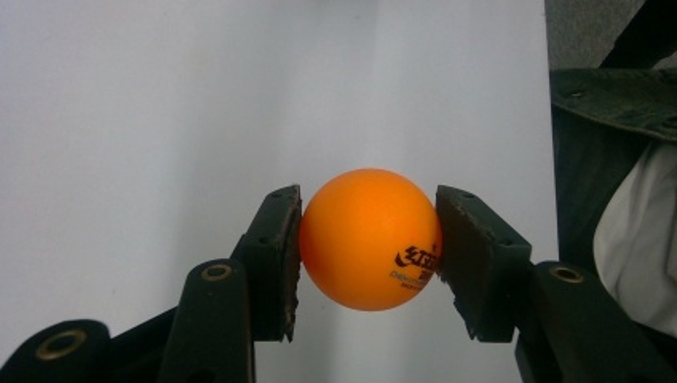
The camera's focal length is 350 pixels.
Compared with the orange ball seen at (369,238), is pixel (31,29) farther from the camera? Yes.
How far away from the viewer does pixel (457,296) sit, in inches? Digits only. 3.3
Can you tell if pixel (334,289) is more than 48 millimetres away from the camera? Yes.
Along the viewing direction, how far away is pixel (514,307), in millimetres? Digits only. 72
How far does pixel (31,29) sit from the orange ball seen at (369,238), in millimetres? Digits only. 311
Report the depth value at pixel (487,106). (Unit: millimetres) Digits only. 216
